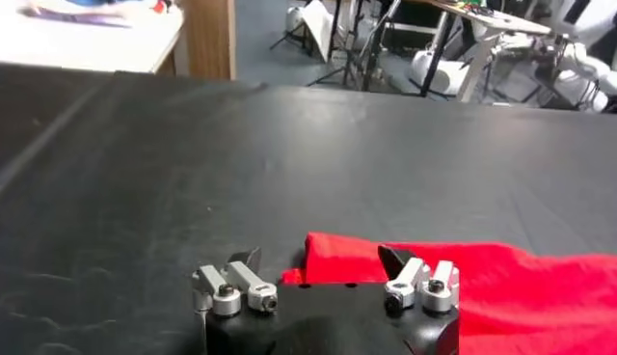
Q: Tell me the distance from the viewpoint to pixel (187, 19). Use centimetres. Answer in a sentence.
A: The depth of pixel (187, 19) is 99.4 cm.
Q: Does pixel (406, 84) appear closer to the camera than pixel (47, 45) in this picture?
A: Nope.
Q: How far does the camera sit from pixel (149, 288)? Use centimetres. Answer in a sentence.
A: From the lens, pixel (149, 288) is about 22.8 cm away.
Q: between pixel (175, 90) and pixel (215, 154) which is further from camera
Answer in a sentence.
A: When pixel (175, 90) and pixel (215, 154) are compared by camera distance, the farther is pixel (175, 90).
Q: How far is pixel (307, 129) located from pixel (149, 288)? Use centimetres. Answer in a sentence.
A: Going straight from pixel (307, 129) to pixel (149, 288) covers 27.9 cm.
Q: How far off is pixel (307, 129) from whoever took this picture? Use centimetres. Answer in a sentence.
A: The estimated depth of pixel (307, 129) from the camera is 43.7 cm.
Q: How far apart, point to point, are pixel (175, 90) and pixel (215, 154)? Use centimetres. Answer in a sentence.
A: The actual distance between pixel (175, 90) and pixel (215, 154) is close to 17.4 cm.
